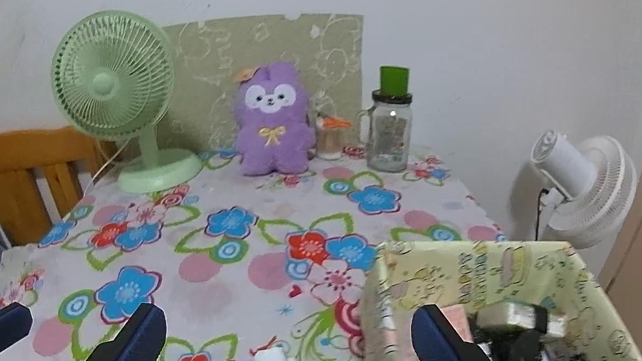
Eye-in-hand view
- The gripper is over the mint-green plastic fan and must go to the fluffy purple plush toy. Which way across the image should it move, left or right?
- right
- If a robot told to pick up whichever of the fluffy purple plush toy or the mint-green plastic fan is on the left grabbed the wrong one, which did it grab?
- the fluffy purple plush toy
